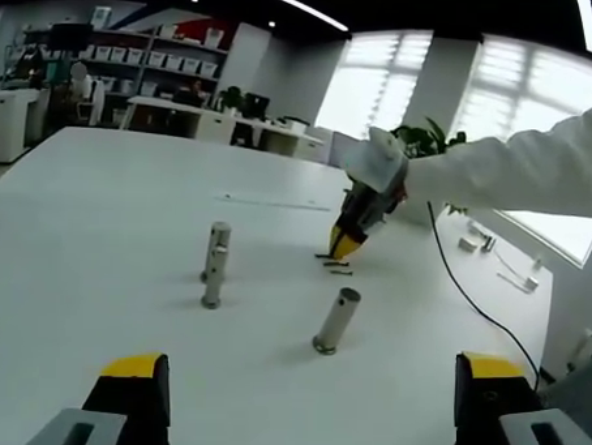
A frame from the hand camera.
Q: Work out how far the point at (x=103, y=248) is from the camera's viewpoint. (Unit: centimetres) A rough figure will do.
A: approx. 26 centimetres
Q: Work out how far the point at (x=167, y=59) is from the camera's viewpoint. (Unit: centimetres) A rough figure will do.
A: approx. 389 centimetres
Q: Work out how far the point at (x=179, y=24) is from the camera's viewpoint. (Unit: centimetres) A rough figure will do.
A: approx. 380 centimetres
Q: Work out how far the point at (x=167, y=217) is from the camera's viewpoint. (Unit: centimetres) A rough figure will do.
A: approx. 37 centimetres
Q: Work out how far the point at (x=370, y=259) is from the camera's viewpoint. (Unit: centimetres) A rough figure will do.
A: approx. 47 centimetres
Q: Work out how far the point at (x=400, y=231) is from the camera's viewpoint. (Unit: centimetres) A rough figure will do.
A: approx. 71 centimetres
